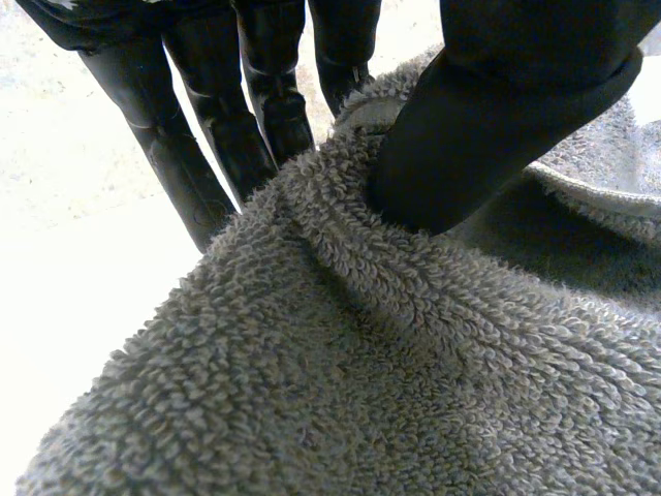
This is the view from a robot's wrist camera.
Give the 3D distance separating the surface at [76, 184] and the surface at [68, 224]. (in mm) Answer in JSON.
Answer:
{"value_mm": 57}
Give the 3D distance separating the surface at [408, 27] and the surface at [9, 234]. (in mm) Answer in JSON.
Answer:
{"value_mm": 657}
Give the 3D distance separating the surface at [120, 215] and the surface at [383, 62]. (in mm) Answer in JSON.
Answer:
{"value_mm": 458}
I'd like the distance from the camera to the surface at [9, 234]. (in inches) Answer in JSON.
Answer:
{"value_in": 21.6}
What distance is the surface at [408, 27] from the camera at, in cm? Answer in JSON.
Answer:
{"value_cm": 63.6}
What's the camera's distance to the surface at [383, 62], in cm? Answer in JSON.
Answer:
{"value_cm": 64.4}
